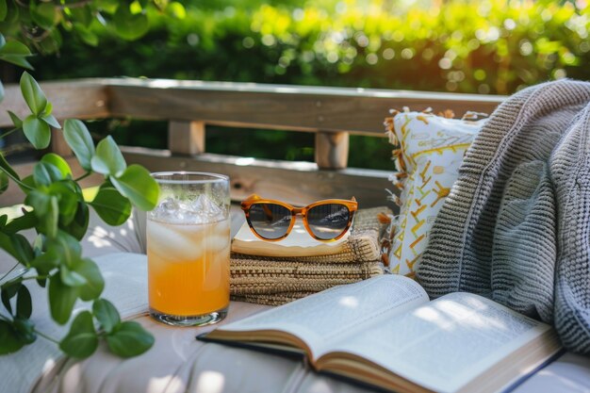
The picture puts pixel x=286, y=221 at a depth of 134 cm.
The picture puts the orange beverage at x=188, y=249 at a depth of 119 cm.
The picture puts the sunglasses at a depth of 134 cm.
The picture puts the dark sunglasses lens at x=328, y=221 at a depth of 134 cm.
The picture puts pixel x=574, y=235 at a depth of 123 cm.
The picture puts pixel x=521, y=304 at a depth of 123 cm.
